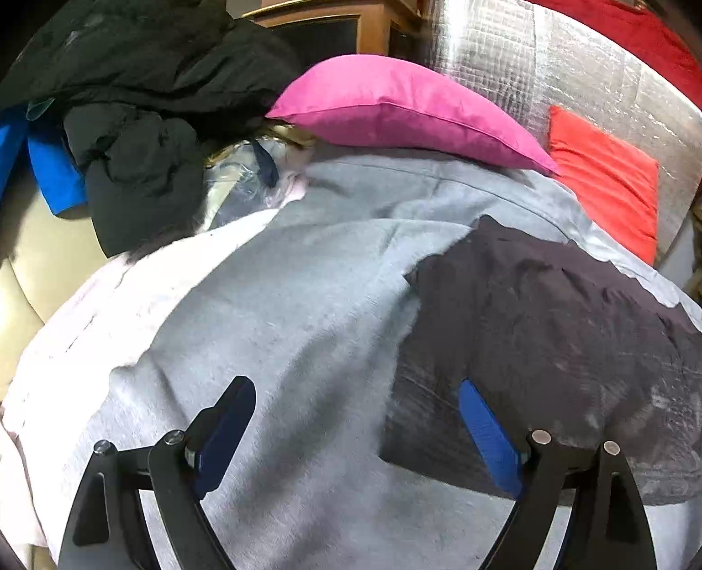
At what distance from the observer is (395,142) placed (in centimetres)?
34.2

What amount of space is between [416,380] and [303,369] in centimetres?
7.8

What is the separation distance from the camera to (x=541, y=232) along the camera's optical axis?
0.338 meters

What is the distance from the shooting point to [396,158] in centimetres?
37.8

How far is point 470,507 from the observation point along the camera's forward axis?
0.363 ft

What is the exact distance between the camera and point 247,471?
134 millimetres

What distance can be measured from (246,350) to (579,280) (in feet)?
1.102

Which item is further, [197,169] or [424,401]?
[197,169]

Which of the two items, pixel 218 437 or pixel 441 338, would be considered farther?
pixel 441 338

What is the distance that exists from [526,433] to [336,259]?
25.1 centimetres

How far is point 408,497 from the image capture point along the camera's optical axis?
0.119 m

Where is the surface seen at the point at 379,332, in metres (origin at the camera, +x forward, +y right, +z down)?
(0.217, 0.023, 0.037)

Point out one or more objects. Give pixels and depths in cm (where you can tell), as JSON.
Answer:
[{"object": "dark grey-purple garment", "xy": [561, 346], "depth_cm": 16.6}, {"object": "light grey blanket", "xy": [274, 318], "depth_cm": 23.0}, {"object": "silver foil panel", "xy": [539, 66]}, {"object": "red cushion", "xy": [607, 181]}, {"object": "pink pillow", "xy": [402, 108], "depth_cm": 28.2}]

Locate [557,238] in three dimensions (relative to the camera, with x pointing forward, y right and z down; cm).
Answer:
(34.3, 31.7, -7.8)

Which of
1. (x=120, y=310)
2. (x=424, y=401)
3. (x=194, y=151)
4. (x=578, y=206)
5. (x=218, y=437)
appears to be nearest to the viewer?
(x=218, y=437)

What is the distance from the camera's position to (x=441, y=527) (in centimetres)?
10.4

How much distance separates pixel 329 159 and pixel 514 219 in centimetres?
28.6

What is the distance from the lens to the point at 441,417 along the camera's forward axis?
14.4 centimetres
